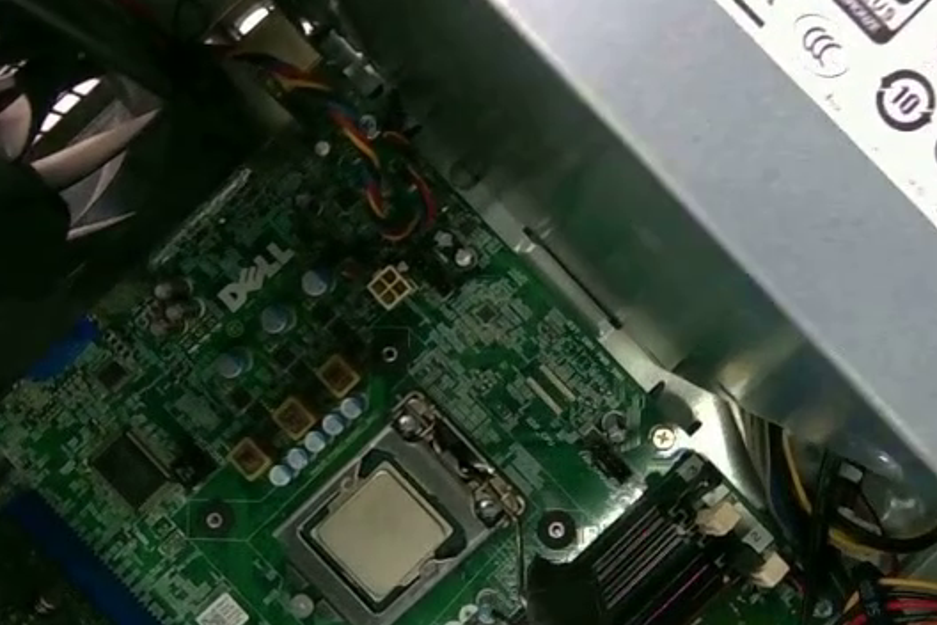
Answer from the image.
Operator: To pick up the CPU socket, how wide is it across (centimeters)? Digits only.
Robot: 4.5
Operator: wondering how long the CPU socket is
(in centimeters) Digits only.
Robot: 6.5
